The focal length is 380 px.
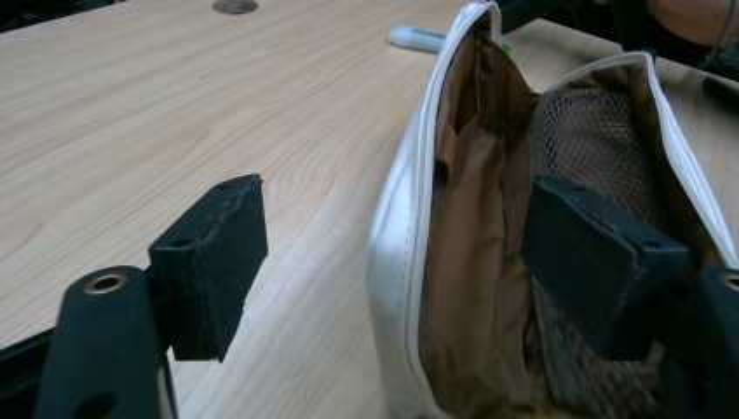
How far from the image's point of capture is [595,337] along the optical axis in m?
0.077

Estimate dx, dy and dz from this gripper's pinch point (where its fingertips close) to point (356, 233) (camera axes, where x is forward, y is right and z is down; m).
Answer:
(0.112, -0.018, 0.012)

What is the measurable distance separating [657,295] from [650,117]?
0.138 m

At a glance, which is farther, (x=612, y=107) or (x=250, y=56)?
(x=250, y=56)

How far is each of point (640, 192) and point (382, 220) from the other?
0.411 feet

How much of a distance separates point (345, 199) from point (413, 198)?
0.137 meters

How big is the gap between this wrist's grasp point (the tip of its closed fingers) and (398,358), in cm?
4.2

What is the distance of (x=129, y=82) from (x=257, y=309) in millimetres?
237

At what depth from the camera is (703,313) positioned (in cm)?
6.1

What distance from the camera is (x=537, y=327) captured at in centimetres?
13.6

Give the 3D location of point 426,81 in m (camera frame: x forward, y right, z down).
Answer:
(0.348, 0.052, -0.118)

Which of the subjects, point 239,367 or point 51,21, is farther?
point 51,21

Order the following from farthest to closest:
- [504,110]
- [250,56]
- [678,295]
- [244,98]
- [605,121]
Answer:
[250,56] → [244,98] → [504,110] → [605,121] → [678,295]

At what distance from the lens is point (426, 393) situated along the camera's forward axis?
11.4 cm

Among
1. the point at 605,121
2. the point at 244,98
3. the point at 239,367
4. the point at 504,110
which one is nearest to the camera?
the point at 239,367

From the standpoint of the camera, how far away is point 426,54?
1.248ft

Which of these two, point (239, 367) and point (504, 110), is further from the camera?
point (504, 110)

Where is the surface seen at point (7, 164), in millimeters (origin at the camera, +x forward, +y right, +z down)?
(234, -226, -28)

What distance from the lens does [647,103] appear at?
0.582 ft

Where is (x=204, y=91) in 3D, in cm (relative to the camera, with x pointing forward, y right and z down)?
(30.4, -13.3, -9.5)

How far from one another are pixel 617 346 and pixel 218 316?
0.263 ft

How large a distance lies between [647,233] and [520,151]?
0.568 feet

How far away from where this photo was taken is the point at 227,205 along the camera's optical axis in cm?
8.7

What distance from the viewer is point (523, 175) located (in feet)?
0.739

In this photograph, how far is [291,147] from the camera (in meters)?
0.268

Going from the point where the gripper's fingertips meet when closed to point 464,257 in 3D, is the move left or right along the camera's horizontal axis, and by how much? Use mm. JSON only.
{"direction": "right", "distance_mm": 40}

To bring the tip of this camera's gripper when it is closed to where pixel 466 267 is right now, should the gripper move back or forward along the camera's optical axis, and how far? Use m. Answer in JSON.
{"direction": "forward", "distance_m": 0.084}
